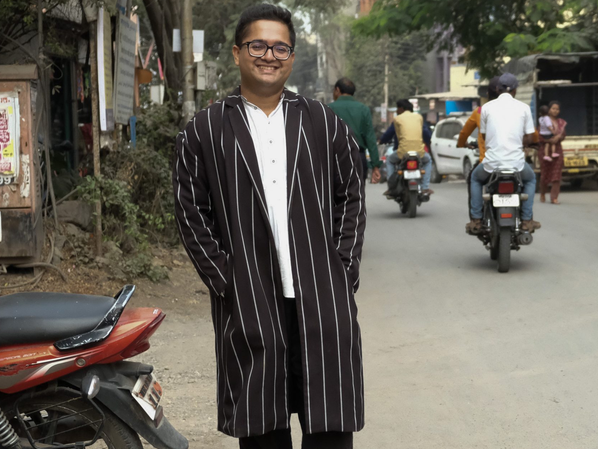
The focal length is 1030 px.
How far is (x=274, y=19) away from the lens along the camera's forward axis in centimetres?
353

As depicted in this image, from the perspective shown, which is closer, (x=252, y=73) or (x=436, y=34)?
(x=252, y=73)

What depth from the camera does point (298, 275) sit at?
11.2 feet

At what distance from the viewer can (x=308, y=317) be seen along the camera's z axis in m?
3.42

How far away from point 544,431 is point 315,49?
7384 centimetres

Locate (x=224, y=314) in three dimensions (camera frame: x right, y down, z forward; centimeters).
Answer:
(-25, 31, 349)

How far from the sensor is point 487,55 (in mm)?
23721

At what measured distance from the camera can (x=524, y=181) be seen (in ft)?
33.7

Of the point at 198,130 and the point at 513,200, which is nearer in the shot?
the point at 198,130

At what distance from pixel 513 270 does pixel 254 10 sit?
7374 mm

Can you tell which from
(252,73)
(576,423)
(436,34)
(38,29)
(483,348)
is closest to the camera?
(252,73)

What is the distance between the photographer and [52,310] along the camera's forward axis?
349cm

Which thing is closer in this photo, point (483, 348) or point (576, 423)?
point (576, 423)

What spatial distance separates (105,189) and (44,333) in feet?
19.0

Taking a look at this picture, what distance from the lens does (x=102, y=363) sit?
3.49 metres

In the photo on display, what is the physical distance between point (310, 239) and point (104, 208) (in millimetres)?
6218

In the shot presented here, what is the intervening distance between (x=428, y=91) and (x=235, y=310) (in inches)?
2028

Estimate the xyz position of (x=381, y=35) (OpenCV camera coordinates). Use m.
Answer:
(1.85, -4.25, 23.45)

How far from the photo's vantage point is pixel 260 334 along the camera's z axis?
341 cm

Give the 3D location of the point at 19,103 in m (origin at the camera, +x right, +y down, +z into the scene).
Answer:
(-2.15, -0.93, 7.89)

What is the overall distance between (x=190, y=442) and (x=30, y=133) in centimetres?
374

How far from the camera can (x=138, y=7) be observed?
1604cm

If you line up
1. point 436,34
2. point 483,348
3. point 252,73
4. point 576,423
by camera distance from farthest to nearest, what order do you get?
1. point 436,34
2. point 483,348
3. point 576,423
4. point 252,73
